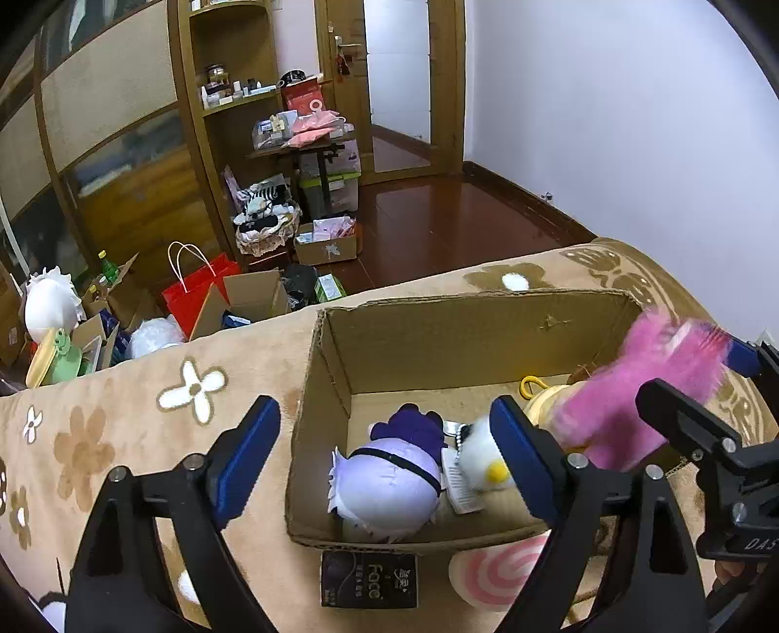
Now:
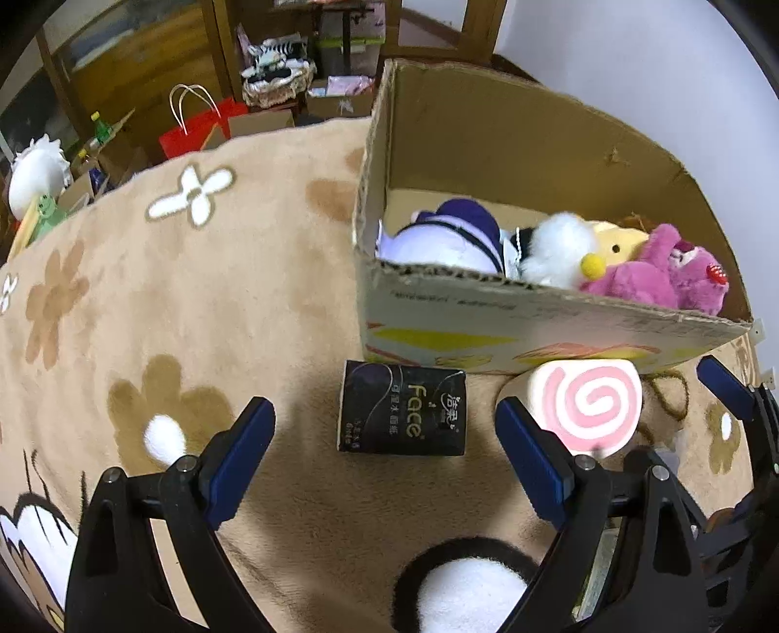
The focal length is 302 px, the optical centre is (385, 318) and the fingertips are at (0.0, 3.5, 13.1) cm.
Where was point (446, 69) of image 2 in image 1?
[371, 306]
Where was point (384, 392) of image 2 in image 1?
[350, 571]
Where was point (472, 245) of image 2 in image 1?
[402, 469]
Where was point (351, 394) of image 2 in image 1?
[325, 574]
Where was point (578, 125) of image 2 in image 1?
[506, 310]
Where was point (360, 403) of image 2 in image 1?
[332, 582]
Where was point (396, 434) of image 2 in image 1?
[361, 596]
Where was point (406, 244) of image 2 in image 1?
[350, 476]
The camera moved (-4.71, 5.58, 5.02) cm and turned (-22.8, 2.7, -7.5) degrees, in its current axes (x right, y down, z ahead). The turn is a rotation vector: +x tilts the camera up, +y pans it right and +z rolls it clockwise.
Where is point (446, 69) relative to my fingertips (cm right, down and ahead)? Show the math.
In image 1: (371, 306)
Lens distortion: too large to triangulate
Depth ~ 12.2 cm
Right of the camera ~ 3.4 cm
Down from the camera ~ -13.8 cm
From the fingertips = (right, down, depth) - fingertips = (3.4, -13.8, 12.2) - (0.0, 3.5, 13.1) = (3.4, -17.3, -0.9) cm
Between the fingers? no
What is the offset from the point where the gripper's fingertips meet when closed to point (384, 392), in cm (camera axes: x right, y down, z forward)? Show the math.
In image 1: (350, 571)
Lens distortion: too large to triangulate
Depth ~ 14.3 cm
Right of the camera = (x - centre x) * depth / focal length = (384 - 385) * 14.3 / 302 = 0.0 cm
Down from the camera = (y - centre y) * depth / focal length = (392 - 318) * 14.3 / 302 = 3.5 cm
From the fingertips = (right, down, depth) - fingertips = (0.0, 3.5, 14.3) - (0.0, 3.5, 13.1) = (0.0, 0.0, 1.2) cm
Between the fingers? maybe
